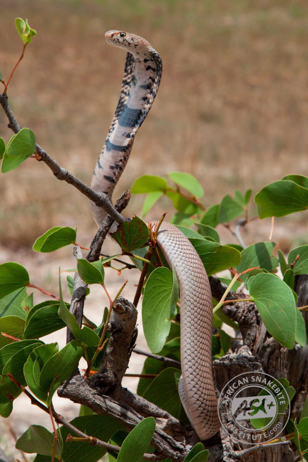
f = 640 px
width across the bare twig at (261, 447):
0.5 cm
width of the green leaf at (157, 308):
3.0 cm
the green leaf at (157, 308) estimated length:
8.6 cm
